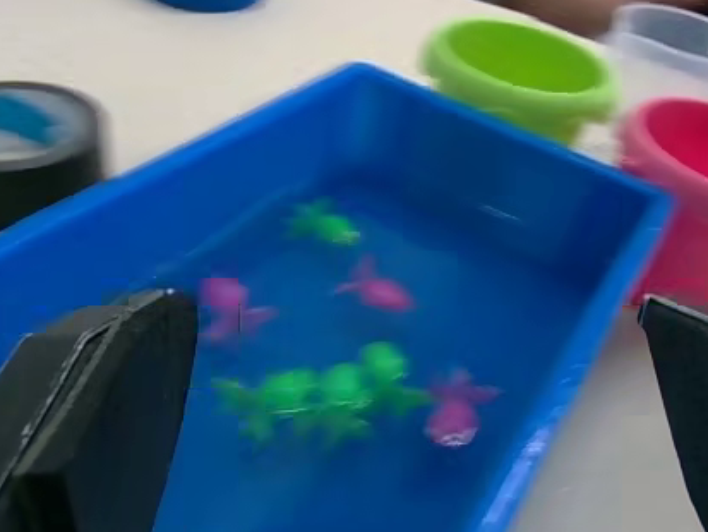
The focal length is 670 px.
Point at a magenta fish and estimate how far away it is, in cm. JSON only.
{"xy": [455, 423], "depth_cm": 28.2}
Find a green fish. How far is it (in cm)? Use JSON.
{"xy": [312, 222], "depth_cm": 37.6}
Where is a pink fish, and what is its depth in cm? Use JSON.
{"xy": [225, 296], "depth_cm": 31.2}
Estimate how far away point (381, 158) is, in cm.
40.0
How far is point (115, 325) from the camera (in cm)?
7.7
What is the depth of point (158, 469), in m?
0.084
